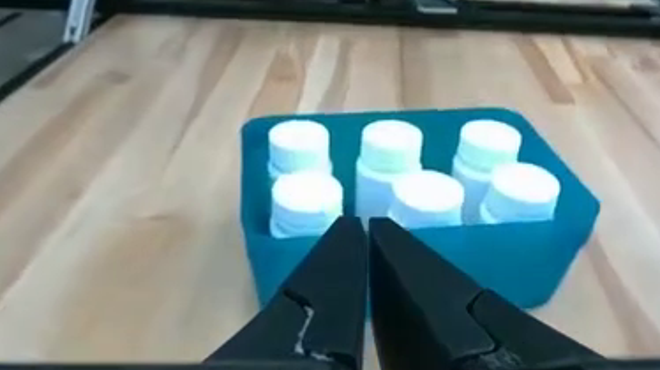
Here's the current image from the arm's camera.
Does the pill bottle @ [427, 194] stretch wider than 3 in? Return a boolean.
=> false
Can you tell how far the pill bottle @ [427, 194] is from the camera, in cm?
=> 29.5
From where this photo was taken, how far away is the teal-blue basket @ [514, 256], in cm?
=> 29.9
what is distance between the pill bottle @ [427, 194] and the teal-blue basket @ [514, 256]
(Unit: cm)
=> 5.6
